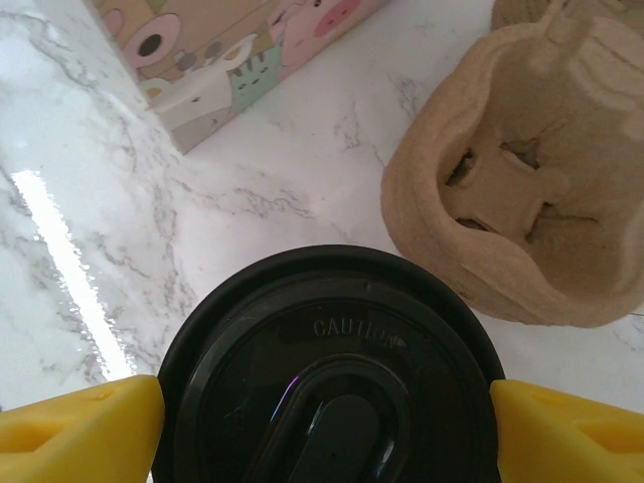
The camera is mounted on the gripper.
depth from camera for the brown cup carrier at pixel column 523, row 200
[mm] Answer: Its depth is about 188 millimeters.
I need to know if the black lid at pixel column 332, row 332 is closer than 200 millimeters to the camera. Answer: yes
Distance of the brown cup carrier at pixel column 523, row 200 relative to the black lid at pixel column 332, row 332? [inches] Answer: Roughly 5.5 inches.
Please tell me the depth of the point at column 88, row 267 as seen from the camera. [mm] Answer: The point at column 88, row 267 sits about 196 millimeters away.
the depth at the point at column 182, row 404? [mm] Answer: Roughly 89 millimeters.
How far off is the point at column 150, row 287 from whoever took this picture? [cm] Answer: Somewhere near 19.9 centimeters.
